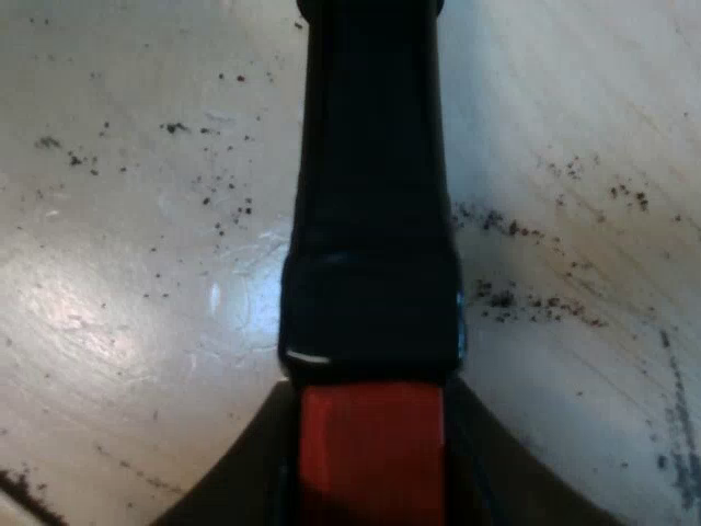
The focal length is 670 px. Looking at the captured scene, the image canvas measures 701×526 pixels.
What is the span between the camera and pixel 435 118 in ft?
0.337

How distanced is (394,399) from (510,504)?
0.023 m

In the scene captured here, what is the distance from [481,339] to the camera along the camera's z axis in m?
0.145

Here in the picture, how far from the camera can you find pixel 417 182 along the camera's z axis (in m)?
0.097

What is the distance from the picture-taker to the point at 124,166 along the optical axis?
0.469ft

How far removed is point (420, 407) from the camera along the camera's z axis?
0.089 meters

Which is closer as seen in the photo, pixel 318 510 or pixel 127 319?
pixel 318 510

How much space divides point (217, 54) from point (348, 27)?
0.161 ft

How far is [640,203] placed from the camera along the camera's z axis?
0.147 meters

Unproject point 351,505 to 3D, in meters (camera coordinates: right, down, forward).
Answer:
(-0.001, 0.029, 0.086)

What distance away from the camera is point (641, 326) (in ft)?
0.480

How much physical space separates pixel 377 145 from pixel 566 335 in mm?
71

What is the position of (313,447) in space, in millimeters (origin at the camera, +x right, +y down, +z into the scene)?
(-6, 23, 88)

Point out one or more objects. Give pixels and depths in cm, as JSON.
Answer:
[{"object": "handle", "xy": [371, 218], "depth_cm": 9.4}]

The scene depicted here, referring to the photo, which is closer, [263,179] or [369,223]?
[369,223]

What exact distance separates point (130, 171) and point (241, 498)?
0.091 metres

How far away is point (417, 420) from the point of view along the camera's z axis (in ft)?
0.290
